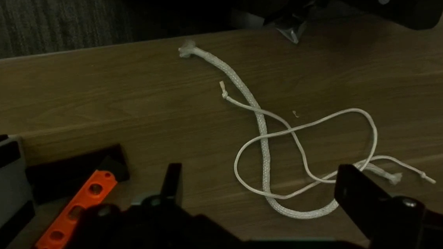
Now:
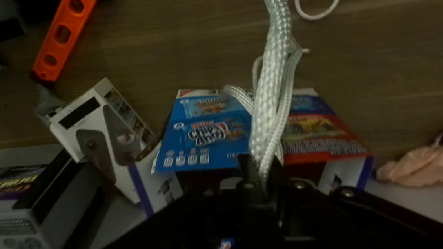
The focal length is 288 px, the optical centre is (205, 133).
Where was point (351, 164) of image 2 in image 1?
out of view
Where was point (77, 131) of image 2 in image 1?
out of view
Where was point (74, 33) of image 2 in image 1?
hidden
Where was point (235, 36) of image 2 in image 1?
[234, 203]
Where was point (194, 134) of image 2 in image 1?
out of view
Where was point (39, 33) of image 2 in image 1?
[49, 209]
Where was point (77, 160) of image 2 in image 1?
out of view
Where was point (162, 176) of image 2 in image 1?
out of view
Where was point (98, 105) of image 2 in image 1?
out of view
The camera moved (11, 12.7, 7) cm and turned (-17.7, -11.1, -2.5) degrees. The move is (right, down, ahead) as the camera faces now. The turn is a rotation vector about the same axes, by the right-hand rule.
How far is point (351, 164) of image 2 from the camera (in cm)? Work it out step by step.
Same point in image 1: out of view, so can't triangulate
Depth by eye ~ 31.1 cm
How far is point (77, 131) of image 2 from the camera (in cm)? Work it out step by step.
Same point in image 1: out of view, so can't triangulate
Depth by eye ~ 50.8 cm
